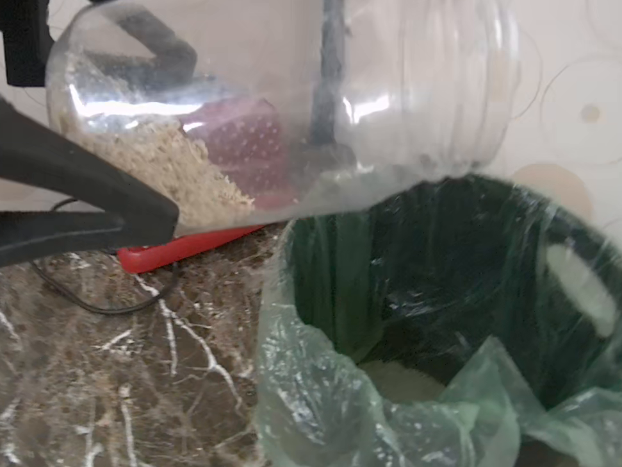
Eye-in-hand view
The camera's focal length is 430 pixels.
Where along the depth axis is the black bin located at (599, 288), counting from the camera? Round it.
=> Maybe 28 cm.
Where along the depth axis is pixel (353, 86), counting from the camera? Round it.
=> Maybe 12 cm.
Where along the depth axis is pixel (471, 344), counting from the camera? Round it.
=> Maybe 40 cm.
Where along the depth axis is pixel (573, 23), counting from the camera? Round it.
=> Maybe 48 cm.
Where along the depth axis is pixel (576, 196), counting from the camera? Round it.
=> Maybe 54 cm.
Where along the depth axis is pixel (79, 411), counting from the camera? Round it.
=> Maybe 43 cm.
